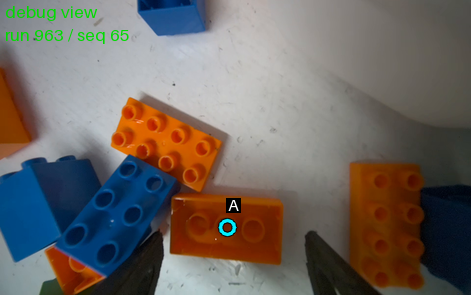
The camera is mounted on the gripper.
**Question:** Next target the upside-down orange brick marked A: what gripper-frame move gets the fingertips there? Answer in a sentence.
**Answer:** The move that takes the tool tip to the upside-down orange brick marked A, in its own frame, is 0.3 cm to the left, 0.2 cm up and 0.5 cm forward.

